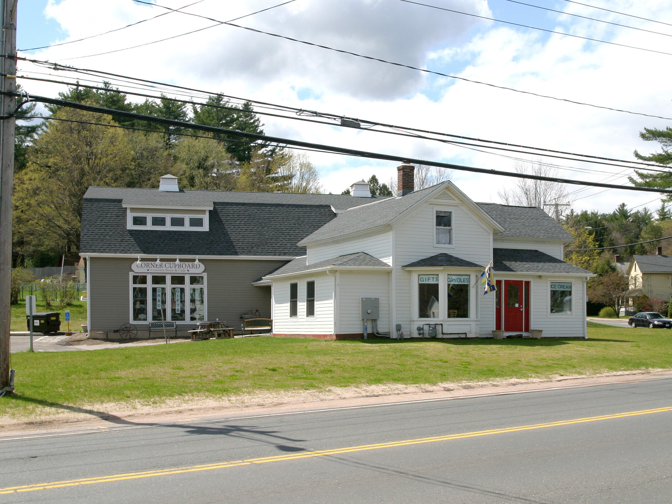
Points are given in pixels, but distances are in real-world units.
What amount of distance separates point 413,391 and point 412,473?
7391 millimetres

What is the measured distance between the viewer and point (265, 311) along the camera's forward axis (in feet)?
102

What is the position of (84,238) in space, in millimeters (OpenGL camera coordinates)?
(-11797, 644, -29413)

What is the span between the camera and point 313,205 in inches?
1370

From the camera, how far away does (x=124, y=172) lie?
51.3 metres

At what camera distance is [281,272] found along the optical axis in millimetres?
28827

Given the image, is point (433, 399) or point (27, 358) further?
point (27, 358)

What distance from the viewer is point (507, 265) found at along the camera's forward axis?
87.6 ft

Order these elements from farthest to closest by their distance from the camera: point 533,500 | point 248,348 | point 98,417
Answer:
point 248,348 → point 98,417 → point 533,500

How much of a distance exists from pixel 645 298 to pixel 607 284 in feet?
17.8

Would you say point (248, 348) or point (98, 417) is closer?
point (98, 417)

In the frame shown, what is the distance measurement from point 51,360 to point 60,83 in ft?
27.7

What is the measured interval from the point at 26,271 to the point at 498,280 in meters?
36.4

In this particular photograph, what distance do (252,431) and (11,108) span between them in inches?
319

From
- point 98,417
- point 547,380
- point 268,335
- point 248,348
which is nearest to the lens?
point 98,417

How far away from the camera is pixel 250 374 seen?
610 inches

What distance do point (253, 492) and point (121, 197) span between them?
91.5 ft

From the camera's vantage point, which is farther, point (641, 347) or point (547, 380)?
point (641, 347)

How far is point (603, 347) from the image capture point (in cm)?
2291

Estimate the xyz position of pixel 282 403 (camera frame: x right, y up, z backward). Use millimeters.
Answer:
(-1128, -3183, -13147)

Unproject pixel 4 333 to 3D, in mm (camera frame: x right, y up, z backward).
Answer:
(-6678, -1636, -12617)

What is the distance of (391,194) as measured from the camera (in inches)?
2619

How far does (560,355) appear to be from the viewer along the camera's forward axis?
20.6 meters
